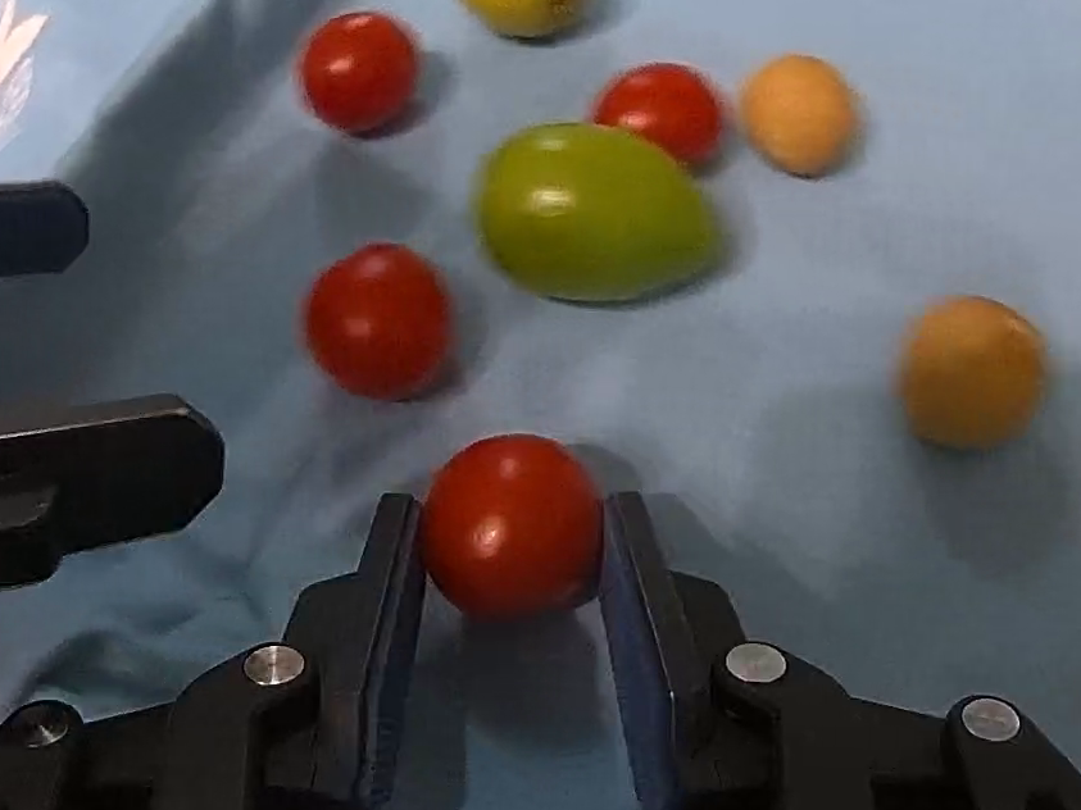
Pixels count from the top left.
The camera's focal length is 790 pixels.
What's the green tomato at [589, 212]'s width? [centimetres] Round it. 4
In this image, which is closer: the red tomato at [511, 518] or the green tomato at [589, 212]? red tomato
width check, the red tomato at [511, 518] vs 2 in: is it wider no
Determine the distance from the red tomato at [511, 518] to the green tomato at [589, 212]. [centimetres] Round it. 6
